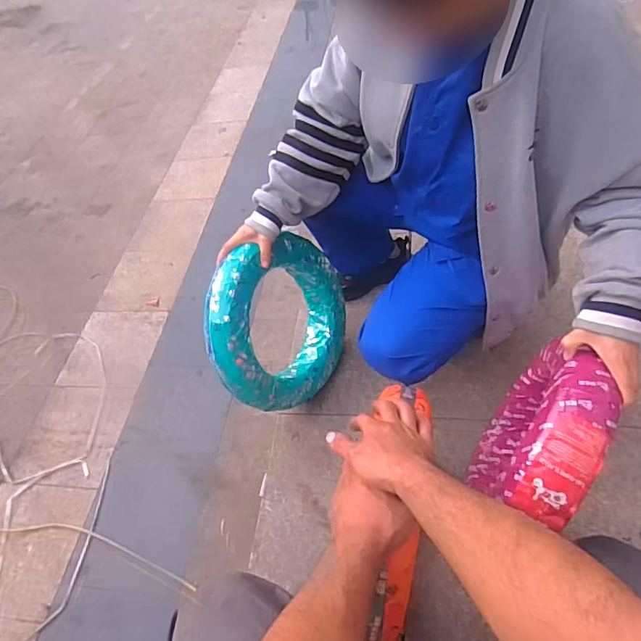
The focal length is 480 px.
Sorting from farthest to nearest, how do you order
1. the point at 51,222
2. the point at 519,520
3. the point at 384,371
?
the point at 51,222 > the point at 384,371 > the point at 519,520

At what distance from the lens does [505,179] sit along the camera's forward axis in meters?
0.70

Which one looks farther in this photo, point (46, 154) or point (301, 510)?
point (46, 154)

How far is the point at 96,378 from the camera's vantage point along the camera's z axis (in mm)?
1485

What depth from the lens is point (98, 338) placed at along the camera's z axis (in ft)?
5.21

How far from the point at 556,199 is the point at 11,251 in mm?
2094

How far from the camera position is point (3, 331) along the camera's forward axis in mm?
1685

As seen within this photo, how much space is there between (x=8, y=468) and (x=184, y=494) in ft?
1.73

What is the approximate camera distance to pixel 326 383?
3.680ft

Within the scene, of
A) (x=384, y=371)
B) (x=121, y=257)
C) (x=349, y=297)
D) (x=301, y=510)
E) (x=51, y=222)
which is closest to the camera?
(x=384, y=371)

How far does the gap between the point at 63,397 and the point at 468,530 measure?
4.564 feet

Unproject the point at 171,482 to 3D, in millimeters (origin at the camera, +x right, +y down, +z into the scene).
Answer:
(-388, 422, 1241)

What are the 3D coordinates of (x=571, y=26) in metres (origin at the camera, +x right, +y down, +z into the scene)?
(0.298, -0.350, 0.567)

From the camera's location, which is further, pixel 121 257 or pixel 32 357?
pixel 121 257

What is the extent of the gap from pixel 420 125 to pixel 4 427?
4.584ft

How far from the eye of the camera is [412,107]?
73.8cm

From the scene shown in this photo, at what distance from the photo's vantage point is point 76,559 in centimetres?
113.9

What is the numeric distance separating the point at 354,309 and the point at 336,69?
24.17 inches

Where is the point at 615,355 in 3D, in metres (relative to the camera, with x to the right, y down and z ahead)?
(0.393, 0.047, 0.633)

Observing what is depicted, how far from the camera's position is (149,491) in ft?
4.03

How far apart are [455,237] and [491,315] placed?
0.18 meters

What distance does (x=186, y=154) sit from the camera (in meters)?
2.20

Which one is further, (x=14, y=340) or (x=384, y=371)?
(x=14, y=340)
